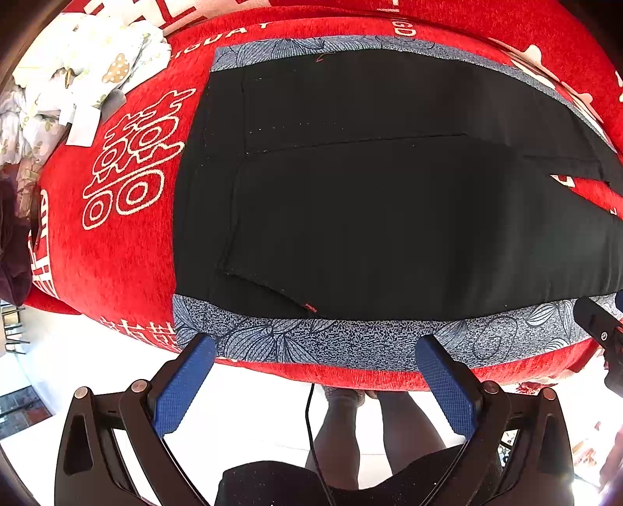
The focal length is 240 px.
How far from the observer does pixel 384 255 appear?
0.532 ft

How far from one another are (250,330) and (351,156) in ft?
0.51

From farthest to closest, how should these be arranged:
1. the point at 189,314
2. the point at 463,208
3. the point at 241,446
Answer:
the point at 241,446, the point at 189,314, the point at 463,208

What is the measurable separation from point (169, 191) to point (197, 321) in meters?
0.13

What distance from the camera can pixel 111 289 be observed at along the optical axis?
222mm

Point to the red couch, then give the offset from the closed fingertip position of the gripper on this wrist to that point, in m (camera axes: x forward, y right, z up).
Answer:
[116,253], offset (0.081, -0.228, 0.048)

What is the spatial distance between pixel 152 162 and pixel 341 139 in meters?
0.20

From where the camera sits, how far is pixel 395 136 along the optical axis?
16.7 centimetres

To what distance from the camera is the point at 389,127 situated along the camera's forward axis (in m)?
0.17

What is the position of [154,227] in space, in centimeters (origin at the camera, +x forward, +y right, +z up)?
(20.5, -16.1, 3.8)

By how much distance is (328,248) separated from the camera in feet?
0.56

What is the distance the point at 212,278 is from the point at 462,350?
213 millimetres

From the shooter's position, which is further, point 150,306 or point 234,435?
point 234,435

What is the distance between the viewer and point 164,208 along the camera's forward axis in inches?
8.03

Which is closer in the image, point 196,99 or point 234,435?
point 196,99

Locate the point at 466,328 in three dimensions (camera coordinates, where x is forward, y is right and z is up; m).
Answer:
(0.151, 0.116, -0.048)

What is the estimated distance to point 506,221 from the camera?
5.52 inches

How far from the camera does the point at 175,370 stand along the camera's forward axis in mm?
75
